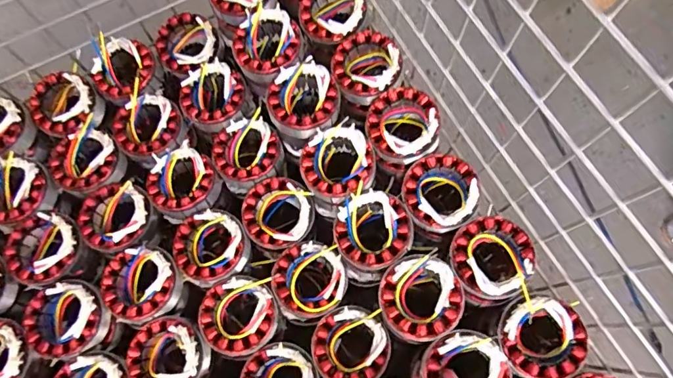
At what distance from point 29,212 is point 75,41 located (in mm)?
226

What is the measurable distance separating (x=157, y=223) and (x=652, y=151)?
1053mm

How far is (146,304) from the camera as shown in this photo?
529 mm

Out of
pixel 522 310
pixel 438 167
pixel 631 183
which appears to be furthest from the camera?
pixel 631 183

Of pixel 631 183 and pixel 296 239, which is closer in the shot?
pixel 296 239

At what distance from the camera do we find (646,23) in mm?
1122

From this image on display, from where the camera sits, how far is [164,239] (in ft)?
2.04

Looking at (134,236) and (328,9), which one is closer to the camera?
(134,236)

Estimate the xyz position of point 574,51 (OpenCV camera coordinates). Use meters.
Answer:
(0.570, -0.330, 1.116)

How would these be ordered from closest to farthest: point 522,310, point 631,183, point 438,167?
1. point 522,310
2. point 438,167
3. point 631,183

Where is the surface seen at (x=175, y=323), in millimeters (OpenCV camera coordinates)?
(-183, 154, 529)

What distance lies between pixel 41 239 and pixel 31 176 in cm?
7.9

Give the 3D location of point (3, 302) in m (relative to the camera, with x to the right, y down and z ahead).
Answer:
(-0.398, 0.135, 0.556)

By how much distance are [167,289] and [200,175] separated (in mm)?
139

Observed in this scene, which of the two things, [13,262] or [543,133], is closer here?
[13,262]

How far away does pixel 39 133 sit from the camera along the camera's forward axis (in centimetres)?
61.2

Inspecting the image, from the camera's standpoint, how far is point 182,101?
1.987ft

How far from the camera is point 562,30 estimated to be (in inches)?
43.74

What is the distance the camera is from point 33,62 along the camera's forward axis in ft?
1.96

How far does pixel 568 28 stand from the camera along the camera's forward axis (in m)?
1.11

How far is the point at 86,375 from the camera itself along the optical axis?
0.52 m

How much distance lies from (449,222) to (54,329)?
474 millimetres

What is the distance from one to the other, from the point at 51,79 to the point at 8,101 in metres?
0.06
